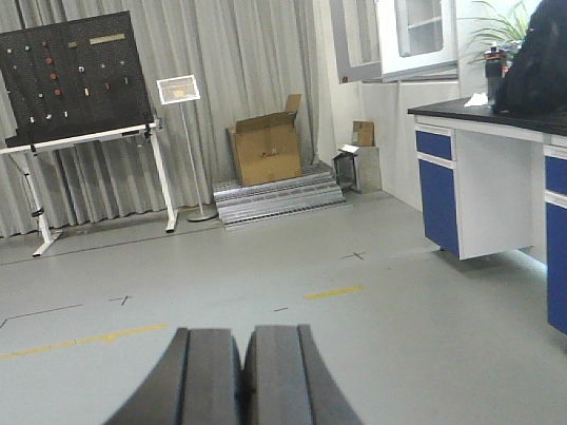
width of the black pegboard?
Around 0.96 m
